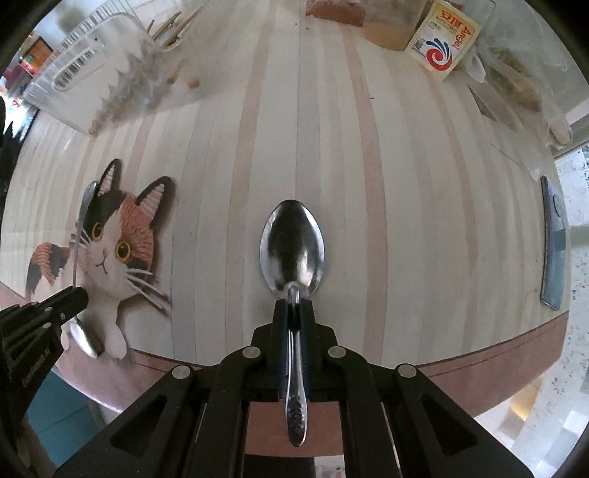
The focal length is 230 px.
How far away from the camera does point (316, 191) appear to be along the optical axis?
0.13 m

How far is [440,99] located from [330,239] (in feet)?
0.58

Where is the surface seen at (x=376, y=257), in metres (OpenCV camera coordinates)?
(0.049, 0.005, 0.131)

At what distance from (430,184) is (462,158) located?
51 millimetres

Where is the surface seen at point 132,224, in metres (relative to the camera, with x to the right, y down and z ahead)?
(-0.114, -0.018, 0.129)

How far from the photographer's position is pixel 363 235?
132 millimetres

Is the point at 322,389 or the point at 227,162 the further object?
the point at 227,162

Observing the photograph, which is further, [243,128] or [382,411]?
[243,128]

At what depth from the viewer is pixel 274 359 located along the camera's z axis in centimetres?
7.4

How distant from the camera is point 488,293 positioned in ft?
0.43

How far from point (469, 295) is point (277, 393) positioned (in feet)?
0.50

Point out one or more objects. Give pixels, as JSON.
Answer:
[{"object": "blue phone", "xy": [554, 254]}]

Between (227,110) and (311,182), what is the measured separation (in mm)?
85

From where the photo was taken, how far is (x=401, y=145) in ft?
0.45

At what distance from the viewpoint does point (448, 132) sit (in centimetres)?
14.1

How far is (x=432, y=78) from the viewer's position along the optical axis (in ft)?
0.48

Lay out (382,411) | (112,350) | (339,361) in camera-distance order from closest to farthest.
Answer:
(382,411), (339,361), (112,350)

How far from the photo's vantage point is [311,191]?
0.437 ft
